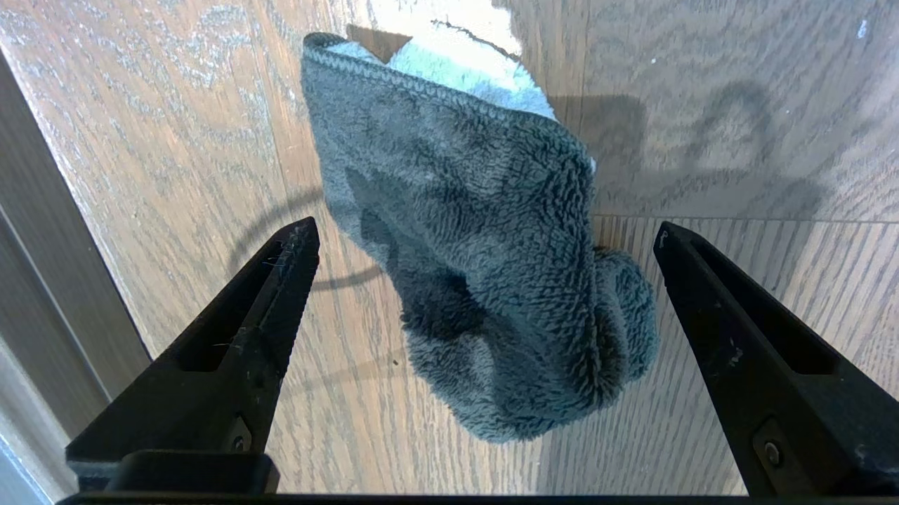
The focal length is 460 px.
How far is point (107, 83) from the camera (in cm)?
19.1
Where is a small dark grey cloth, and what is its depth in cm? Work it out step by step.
Position in the image: (457, 174)
Edges: (399, 72), (584, 415)
Apparent span = √((584 − 399)² + (415 − 72)²) = 390 px
True span ≈ 11.1 cm
Depth = focal length × true span / apparent span = 460 × 11.1 / 390 = 13.1 cm
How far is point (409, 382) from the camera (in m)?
0.257
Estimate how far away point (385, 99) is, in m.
0.124
